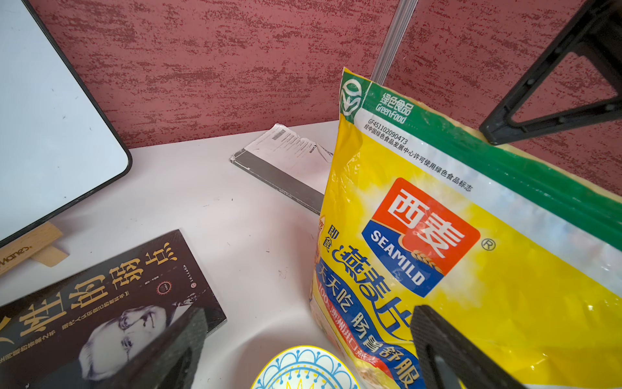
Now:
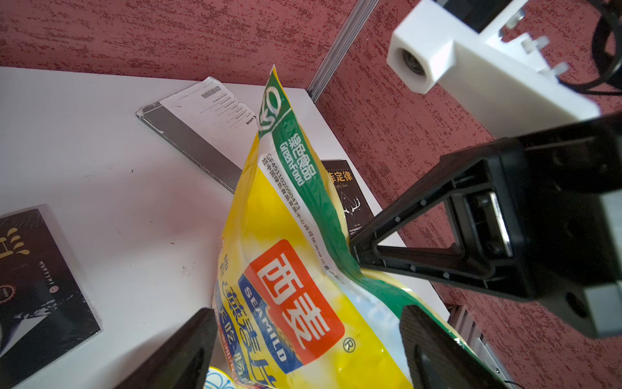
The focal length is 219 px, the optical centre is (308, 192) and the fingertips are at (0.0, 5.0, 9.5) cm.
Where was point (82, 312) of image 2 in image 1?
[213, 303]
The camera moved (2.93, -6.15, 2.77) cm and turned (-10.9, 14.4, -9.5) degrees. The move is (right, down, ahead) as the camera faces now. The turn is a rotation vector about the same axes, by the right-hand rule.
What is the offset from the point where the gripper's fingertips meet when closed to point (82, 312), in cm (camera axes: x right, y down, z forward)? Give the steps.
In image 1: (213, 303)
Lens distortion: small
With the camera's turn undone = (213, 303) rotated by (10.9, -14.4, 9.5) degrees = (132, 245)
Disparity in y = 245 - 312 = -67 px
Pixels from centre = 245 - 192 = 53 px
Depth = (focal length * move down - pixels from centre * move ahead) / disparity = (219 * (-6.15) - 53 * 2.77) / (-67) = (-1346.85 - 146.81) / (-67) = -1493.66 / (-67) = 22.3 cm
Right of the camera ~ -23.2 cm
Down from the camera ~ 11.4 cm
From the fingertips = (right, down, depth) - fingertips = (-23.2, 11.4, 22.3) - (0.0, 5.0, 9.5) = (-23.2, 6.4, 12.8) cm
Would the fingertips close on that exact spot? no
